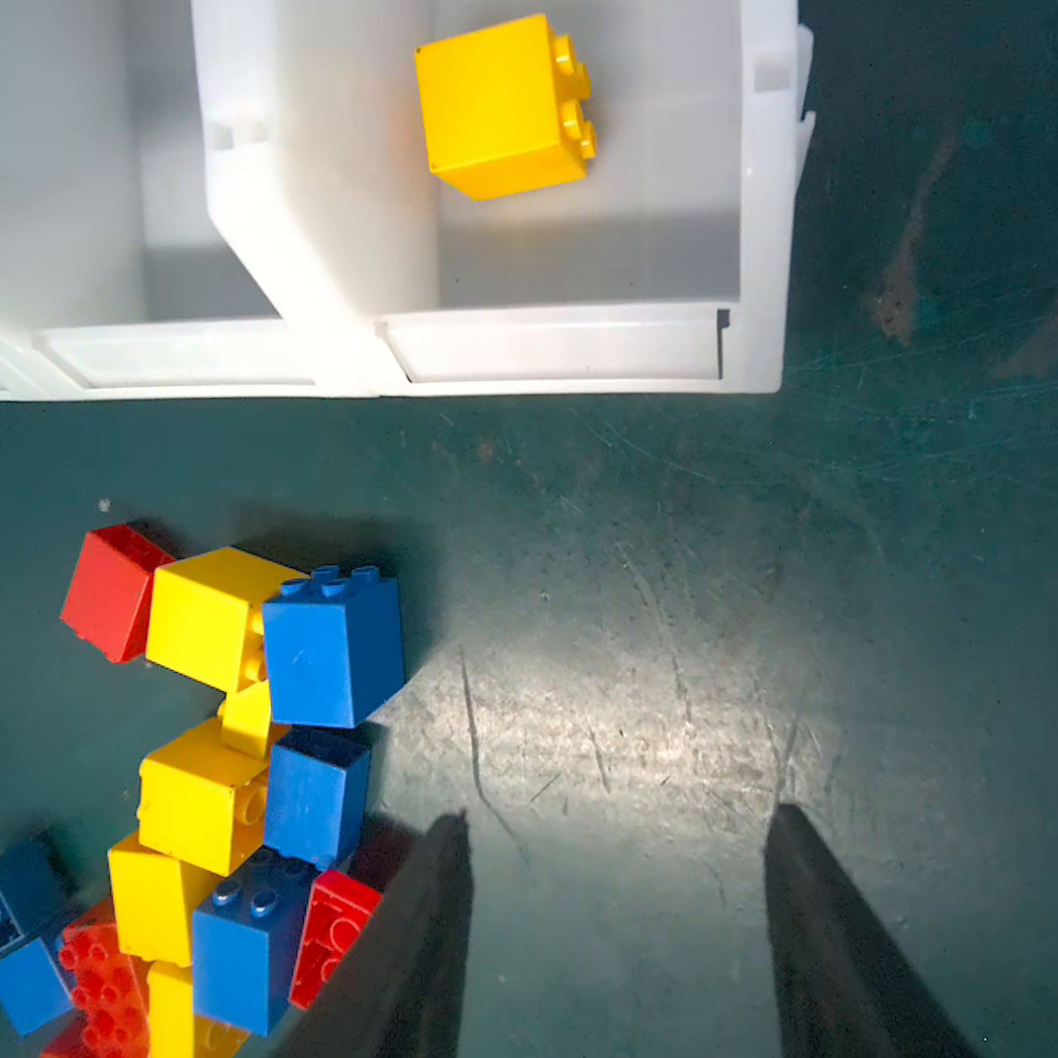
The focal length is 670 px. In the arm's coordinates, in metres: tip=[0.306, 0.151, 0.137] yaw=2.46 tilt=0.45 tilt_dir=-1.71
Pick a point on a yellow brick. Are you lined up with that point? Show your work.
Yellow brick: at (504, 106)
Spot straight below the gripper: (690, 606)
Offset right in the picture: about -0.046 m
Offset up in the picture: about 0.136 m
Picture right, in the arm's axes = (cos(yaw), sin(yaw)) = (cos(2.46), sin(2.46)) = (-0.777, 0.630)
Picture up, in the arm's axes = (-sin(yaw), cos(yaw)) = (-0.630, -0.777)
Move = offset right * picture right + offset up * picture up = -0.046 * (-0.777, 0.630) + 0.136 * (-0.630, -0.777) = (-0.050, -0.135) m
New position = tip + move = (0.306, 0.151) + (-0.050, -0.135) = (0.256, 0.016) m
Length of the move = sqrt((-0.050)^2 + (-0.135)^2) = 0.144 m
Lined up (within 0.02 m)? 0.144 >= 0.02, so no
